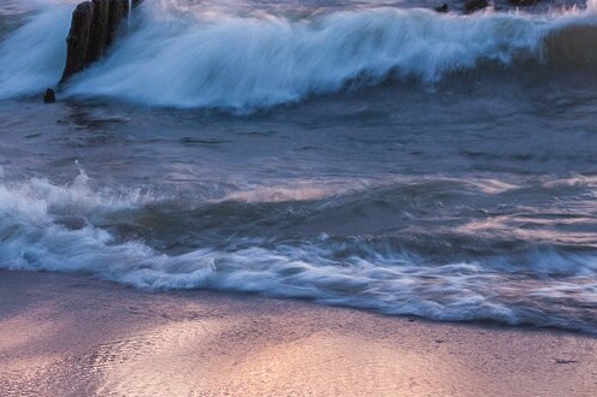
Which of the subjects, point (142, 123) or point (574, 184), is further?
point (142, 123)

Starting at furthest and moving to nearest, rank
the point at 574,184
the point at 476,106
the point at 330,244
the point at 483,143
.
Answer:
the point at 476,106
the point at 483,143
the point at 574,184
the point at 330,244

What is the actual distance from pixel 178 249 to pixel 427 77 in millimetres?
6850

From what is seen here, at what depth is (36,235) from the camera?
624 cm

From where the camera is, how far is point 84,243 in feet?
20.1

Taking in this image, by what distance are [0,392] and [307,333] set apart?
1332 millimetres

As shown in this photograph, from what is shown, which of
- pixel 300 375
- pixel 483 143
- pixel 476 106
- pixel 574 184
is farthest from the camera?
pixel 476 106

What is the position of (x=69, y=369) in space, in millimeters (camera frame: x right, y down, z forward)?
(-884, 656, 4305)

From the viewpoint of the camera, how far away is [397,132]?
1057 centimetres

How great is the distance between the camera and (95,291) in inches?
213

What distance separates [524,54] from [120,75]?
4759mm

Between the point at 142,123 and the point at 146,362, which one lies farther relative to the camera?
the point at 142,123

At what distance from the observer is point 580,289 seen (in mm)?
5390

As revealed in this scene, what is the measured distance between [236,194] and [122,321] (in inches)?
104

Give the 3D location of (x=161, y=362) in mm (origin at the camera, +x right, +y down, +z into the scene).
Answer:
(-535, 637, 4375)

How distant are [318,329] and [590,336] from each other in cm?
115

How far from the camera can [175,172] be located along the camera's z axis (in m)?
8.48

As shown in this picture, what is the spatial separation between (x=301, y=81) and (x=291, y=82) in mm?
111

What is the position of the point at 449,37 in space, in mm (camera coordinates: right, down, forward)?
(1800, -1916, 13097)

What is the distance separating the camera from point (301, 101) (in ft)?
40.1

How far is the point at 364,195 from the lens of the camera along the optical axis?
7.20 metres

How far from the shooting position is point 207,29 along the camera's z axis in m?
13.7

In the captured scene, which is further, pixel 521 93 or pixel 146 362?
pixel 521 93
